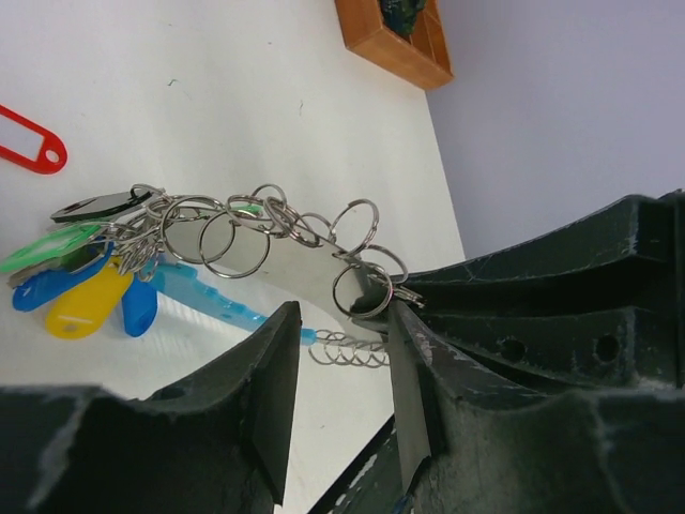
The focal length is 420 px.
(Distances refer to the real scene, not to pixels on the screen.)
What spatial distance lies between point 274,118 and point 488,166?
1.514ft

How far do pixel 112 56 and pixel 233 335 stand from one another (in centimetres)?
17.6

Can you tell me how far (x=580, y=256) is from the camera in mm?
132

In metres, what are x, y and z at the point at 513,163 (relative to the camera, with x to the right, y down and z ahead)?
(0.267, -0.151, 0.676)

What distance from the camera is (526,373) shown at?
136 mm

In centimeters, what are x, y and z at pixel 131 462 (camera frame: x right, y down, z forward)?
(-2.0, 1.9, 3.9)

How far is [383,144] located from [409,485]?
18.14 inches

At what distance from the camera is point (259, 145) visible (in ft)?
1.050

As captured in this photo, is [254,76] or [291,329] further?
[254,76]

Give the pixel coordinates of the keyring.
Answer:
(278, 230)

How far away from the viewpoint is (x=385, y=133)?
0.525 m

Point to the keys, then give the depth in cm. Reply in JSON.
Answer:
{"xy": [80, 300], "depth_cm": 17.6}

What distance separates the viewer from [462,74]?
68.8 cm

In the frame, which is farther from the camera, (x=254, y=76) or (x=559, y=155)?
(x=559, y=155)

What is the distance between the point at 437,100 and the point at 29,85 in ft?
2.064

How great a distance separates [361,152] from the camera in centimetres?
45.9

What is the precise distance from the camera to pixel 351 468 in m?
0.345

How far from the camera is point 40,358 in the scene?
0.177 metres

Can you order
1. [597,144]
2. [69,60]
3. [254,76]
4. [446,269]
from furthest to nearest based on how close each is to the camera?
[597,144], [254,76], [69,60], [446,269]
